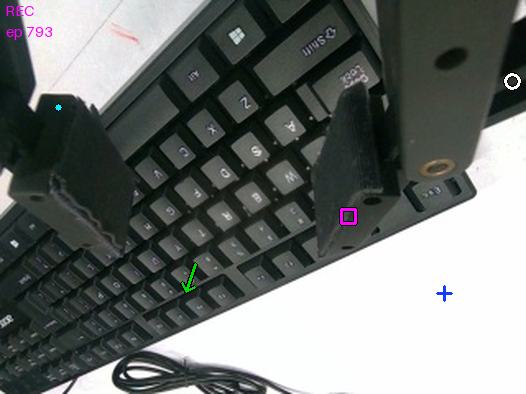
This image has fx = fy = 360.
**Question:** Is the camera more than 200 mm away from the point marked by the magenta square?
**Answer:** No

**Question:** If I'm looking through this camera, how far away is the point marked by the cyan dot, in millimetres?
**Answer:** 81 mm

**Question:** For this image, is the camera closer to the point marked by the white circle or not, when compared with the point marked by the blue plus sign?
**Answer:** Yes

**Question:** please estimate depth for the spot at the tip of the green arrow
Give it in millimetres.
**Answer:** 210 mm

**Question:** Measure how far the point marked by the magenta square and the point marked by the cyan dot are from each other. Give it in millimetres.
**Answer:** 74 mm

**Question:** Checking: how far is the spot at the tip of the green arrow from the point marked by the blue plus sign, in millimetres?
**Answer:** 147 mm

